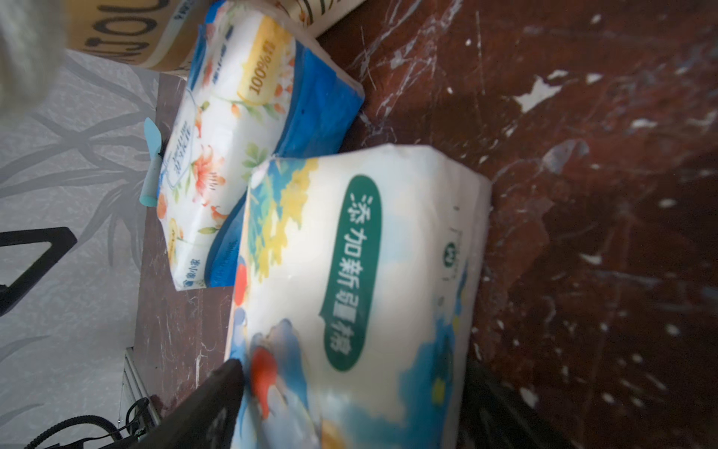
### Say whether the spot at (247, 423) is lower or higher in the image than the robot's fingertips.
lower

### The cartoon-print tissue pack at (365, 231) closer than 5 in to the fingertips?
yes

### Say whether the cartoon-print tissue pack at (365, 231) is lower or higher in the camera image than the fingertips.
higher

